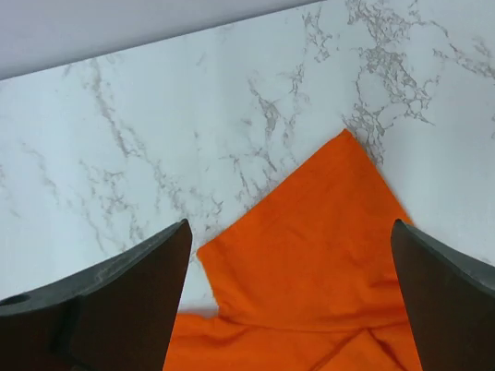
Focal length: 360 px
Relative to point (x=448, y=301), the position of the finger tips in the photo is higher.
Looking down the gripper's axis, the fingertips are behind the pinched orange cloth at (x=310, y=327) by 0.018 metres.
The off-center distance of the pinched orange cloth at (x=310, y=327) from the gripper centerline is 0.016 metres right.
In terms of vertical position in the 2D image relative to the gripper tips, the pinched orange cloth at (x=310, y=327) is further down.
